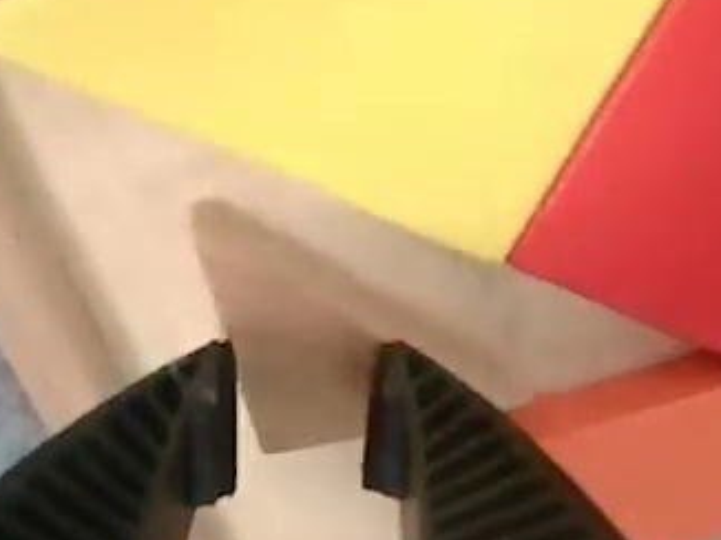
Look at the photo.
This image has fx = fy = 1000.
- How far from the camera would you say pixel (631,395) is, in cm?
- That's 14.0 cm.
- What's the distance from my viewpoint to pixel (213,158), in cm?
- The depth is 12.2 cm.
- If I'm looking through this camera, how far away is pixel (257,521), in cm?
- About 15.0 cm.
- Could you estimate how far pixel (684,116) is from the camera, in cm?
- Maybe 12.0 cm.
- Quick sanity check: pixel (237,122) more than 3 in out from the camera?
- yes
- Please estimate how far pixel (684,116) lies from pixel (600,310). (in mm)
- 30 mm
